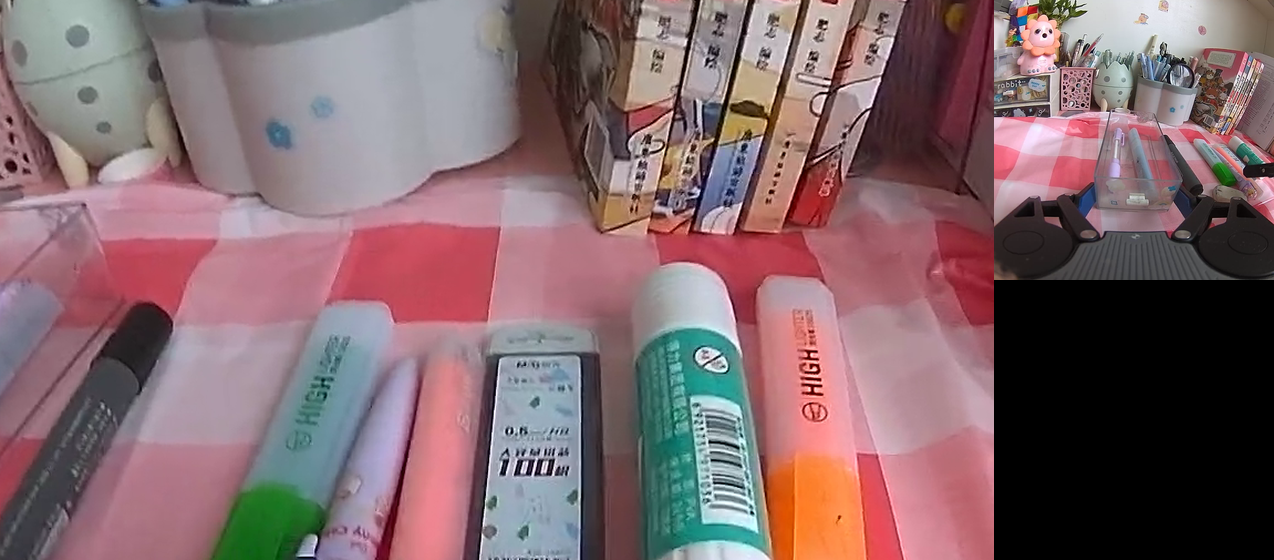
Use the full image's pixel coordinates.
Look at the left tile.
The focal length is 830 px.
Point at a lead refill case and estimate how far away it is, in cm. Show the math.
Pixel: (536, 464)
Edges: (471, 497), (603, 511)
Apparent size = √((603 − 471)² + (511 − 497)²) = 133 px
True size ≈ 3.2 cm
Distance from the camera = focal length × true size / apparent size = 830 × 3.2 / 133 = 20.0 cm
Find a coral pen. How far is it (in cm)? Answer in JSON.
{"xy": [442, 464], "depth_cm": 20.3}
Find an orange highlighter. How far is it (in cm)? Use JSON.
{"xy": [818, 464], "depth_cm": 18.4}
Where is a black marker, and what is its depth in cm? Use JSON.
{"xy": [71, 464], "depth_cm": 21.9}
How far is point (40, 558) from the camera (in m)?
0.200
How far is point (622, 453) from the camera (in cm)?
20.8
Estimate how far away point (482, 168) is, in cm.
33.1
